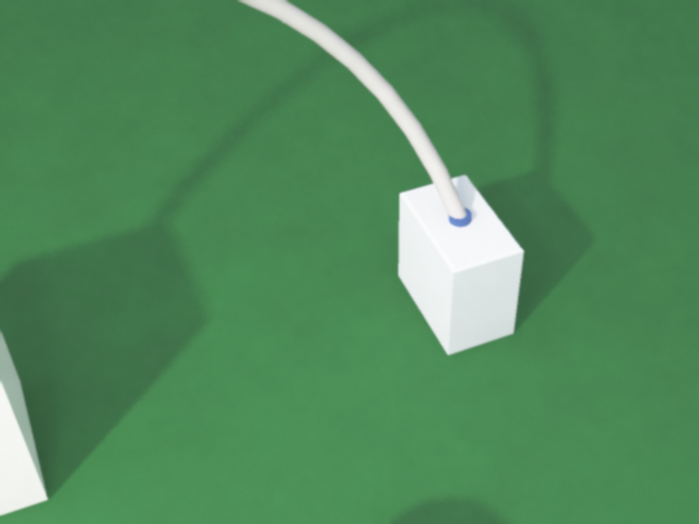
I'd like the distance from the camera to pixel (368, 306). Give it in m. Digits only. 0.85
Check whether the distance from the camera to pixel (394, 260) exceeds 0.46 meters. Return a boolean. True
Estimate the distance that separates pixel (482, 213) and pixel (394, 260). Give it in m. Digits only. 0.12
